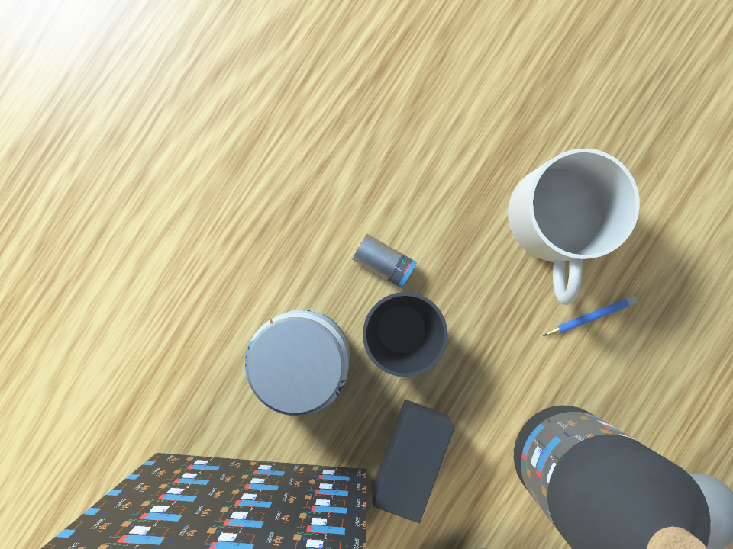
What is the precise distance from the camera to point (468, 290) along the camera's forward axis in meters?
0.828

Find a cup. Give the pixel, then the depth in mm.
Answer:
(405, 334), 824 mm

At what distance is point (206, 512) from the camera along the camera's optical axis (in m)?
0.640

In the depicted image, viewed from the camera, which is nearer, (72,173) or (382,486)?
(382,486)

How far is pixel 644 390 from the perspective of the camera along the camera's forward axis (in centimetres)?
82.8

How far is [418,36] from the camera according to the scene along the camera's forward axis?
829 millimetres

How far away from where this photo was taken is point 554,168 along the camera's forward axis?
2.696ft

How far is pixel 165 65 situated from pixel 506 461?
1.505 feet

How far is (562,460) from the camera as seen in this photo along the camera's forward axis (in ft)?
2.180

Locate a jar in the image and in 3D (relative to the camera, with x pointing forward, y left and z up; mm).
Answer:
(298,362), at (727, 53, -68)

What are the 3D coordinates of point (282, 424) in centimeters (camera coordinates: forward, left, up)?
(82.8, 7.4, -13.1)

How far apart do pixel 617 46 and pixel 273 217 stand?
33.7cm

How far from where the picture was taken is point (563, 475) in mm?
642

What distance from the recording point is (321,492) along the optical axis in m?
0.722

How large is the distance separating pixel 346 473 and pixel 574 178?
0.322 metres

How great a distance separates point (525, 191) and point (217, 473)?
334 millimetres

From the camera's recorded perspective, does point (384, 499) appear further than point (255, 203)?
No

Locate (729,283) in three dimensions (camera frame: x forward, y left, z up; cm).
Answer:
(82.8, -31.8, -0.8)

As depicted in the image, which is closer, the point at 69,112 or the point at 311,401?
the point at 311,401
